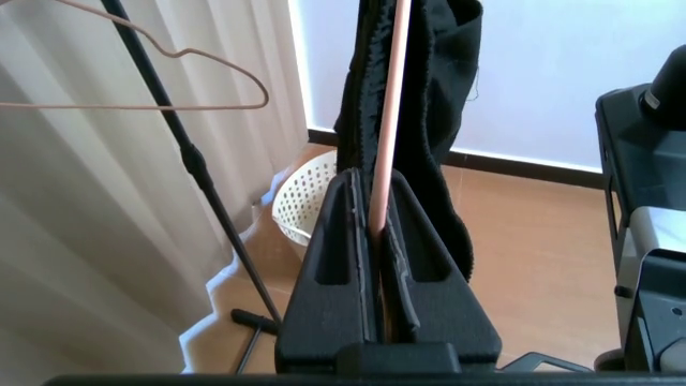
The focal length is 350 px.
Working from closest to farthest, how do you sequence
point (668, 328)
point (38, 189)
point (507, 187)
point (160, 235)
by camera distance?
point (668, 328) → point (38, 189) → point (160, 235) → point (507, 187)

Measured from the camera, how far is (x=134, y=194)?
831 millimetres

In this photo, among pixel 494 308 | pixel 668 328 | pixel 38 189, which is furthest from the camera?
pixel 494 308

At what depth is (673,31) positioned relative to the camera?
107.5 centimetres

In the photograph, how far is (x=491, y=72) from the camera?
136.8 centimetres

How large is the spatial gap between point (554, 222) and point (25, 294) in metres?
1.666

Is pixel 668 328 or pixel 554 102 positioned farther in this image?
pixel 554 102

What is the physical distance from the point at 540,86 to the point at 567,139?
287 millimetres

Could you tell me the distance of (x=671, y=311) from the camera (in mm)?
304

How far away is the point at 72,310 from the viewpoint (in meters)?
0.753

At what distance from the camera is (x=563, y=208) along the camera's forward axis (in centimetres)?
146.6

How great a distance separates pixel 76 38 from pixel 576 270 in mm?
1593

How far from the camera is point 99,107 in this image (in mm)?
691

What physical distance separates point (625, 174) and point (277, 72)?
1062 millimetres

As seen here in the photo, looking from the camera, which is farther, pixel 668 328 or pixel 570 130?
pixel 570 130

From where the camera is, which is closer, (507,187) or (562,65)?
(562,65)

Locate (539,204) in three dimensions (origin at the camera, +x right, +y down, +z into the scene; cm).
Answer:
(86.0, 4.5, 149.1)

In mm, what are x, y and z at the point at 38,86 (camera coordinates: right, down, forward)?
(-521, -186, 598)

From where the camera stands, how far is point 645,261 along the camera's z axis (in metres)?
0.327

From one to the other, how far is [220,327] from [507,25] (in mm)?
1487

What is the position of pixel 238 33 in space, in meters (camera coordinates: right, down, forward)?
(-0.289, -0.458, 0.993)

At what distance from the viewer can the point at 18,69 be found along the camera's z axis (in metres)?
0.568

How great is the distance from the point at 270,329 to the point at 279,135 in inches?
27.97
